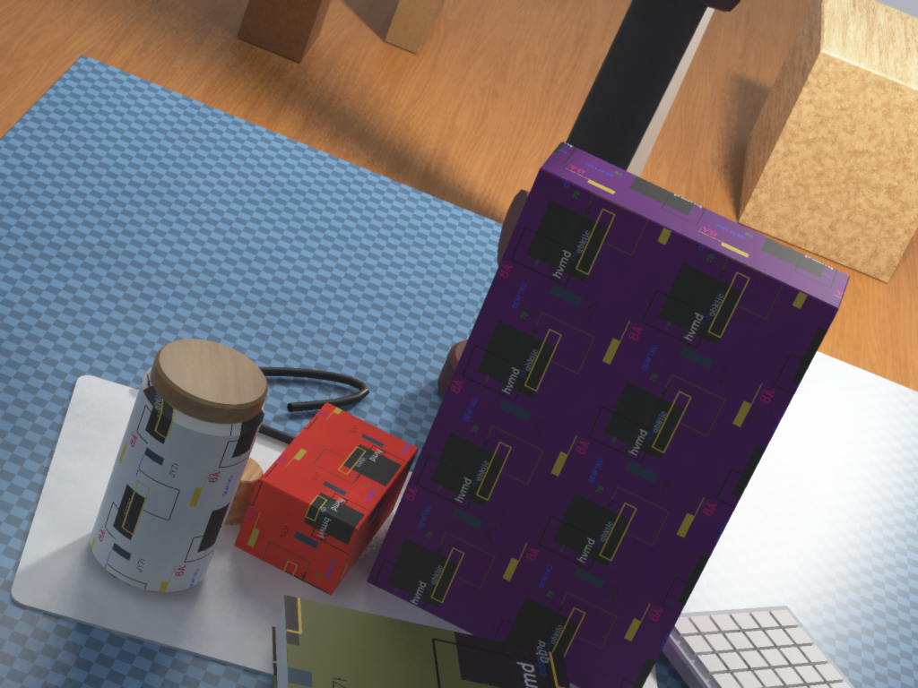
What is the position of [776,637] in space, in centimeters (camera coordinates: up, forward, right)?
(-20.9, 148.8, 22.6)

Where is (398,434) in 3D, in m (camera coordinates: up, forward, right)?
(-0.068, 1.575, -0.046)

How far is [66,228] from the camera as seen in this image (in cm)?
165.7

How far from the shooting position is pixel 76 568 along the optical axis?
1.309m

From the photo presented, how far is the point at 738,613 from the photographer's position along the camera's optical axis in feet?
4.929

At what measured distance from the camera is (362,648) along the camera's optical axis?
129.7 centimetres

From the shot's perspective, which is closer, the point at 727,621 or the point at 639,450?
the point at 639,450

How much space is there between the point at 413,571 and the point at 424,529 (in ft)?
0.112

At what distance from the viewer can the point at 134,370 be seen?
152.2 centimetres

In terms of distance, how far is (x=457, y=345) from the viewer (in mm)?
1647

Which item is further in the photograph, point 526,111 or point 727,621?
point 526,111

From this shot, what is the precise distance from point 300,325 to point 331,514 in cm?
33.4

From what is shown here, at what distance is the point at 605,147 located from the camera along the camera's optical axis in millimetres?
1507

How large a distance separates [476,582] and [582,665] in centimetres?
8.9

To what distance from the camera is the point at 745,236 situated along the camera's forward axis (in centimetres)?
126.8

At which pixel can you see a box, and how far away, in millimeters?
(325, 498), 1365 millimeters

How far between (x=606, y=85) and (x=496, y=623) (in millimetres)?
392

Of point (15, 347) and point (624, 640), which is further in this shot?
point (15, 347)
